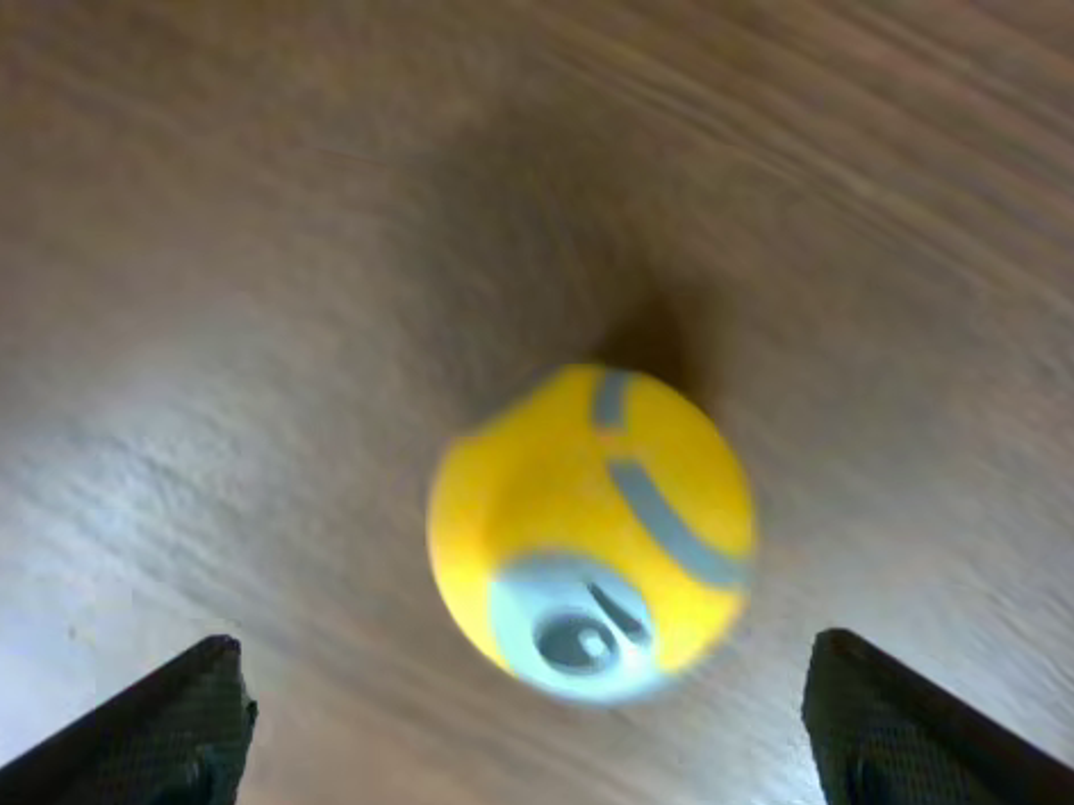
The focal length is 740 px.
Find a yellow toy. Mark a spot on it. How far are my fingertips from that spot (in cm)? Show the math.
Where the fingertips would meet: pixel (528, 672), depth ≈ 9.5 cm
Yellow toy: pixel (590, 524), depth ≈ 11.1 cm
Forward = object depth − fingertip depth = 11.1 − 9.5 = 1.6 cm
Right of the fingertips ≈ 0.9 cm
Down from the fingertips ≈ -1.7 cm
Distance = √(forward² + right² + down²) = √(1.6² + 0.9² + (-1.7)²) = 2.5 cm
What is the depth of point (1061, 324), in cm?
13.6
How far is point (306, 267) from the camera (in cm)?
16.8
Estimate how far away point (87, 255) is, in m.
0.181
